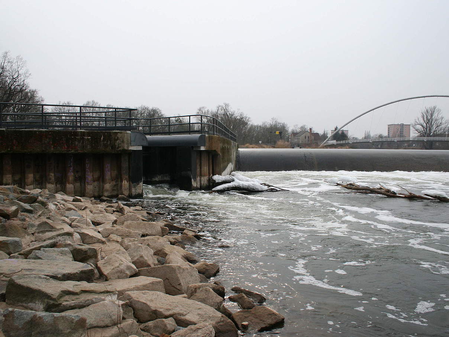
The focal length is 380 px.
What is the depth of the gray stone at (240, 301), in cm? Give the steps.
Edge pixels: (232, 294), (252, 308)
Real size ≈ 35.1 cm
Size in the image = √((252 - 232)² + (308 - 294)²) = 24 px
Depth = focal length · real size / size in the image = 380 · 35.1 / 24 = 555.8 cm
